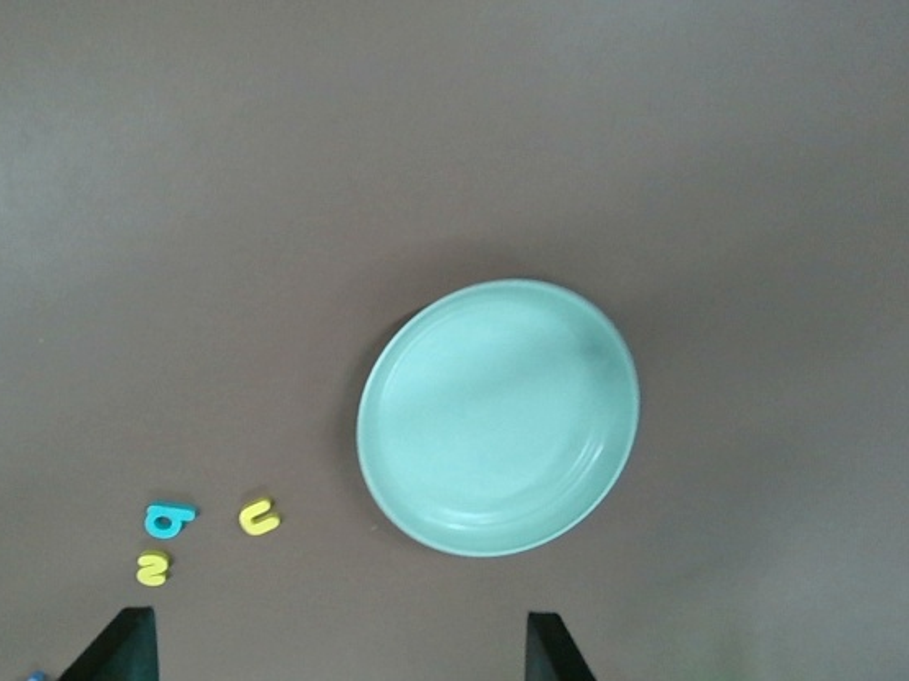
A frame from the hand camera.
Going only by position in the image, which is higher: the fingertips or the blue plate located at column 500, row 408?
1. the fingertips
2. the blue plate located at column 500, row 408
2

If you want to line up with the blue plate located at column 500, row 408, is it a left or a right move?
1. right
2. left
1

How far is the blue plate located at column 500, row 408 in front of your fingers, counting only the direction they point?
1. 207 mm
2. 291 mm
2

